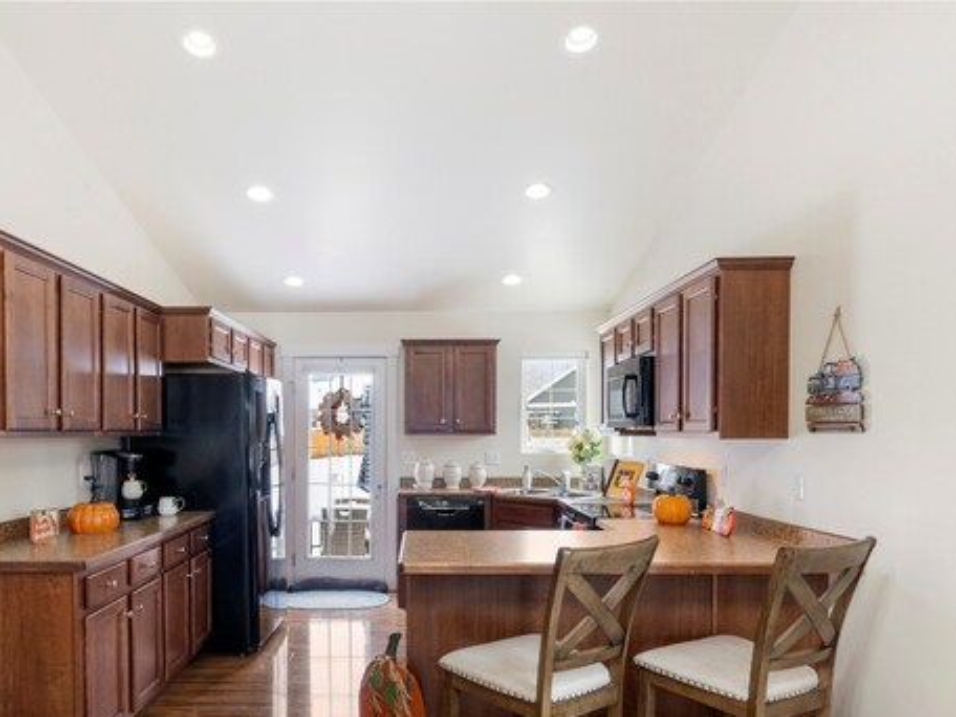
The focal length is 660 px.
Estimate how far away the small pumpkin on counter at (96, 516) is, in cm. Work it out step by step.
Endpoints: (66, 520), (120, 516)
Actual span ≈ 28.8 cm
Span in the image = sqrt((120 - 66)^2 + (520 - 516)^2) = 54 px
Depth = focal length * actual span / span in the image = 660 * 28.8 / 54 = 352.0 cm
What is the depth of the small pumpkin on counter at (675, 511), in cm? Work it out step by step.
Endpoints: (652, 509), (693, 509)
Actual span ≈ 22.6 cm
Span in the image = 693 - 652 = 41 px
Depth = focal length * actual span / span in the image = 660 * 22.6 / 41 = 363.8 cm
